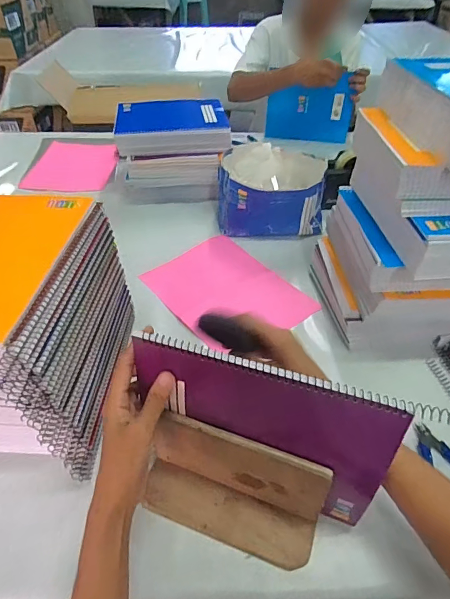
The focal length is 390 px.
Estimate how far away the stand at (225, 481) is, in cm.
40.9
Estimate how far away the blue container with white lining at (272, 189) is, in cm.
85.9
